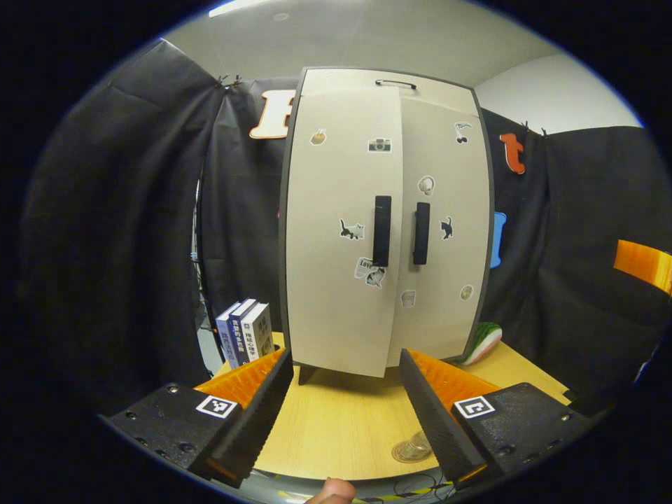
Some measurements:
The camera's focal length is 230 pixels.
What's the camera depth reading for the surface at [355, 398]?
Options: 0.515 m | 1.815 m | 0.967 m
0.515 m

What's the camera depth reading for the pale sticker-dotted two-door cabinet at [383, 231]?
Options: 0.942 m | 0.322 m | 0.658 m | 0.460 m
0.460 m

What's the camera depth reading for the surface at [407, 405]?
Options: 0.459 m | 0.315 m
0.459 m

What's the camera depth reading for the surface at [344, 385]?
Options: 0.849 m | 0.578 m
0.578 m

What's the camera depth reading for the surface at [470, 161]?
Options: 0.457 m | 0.224 m
0.457 m

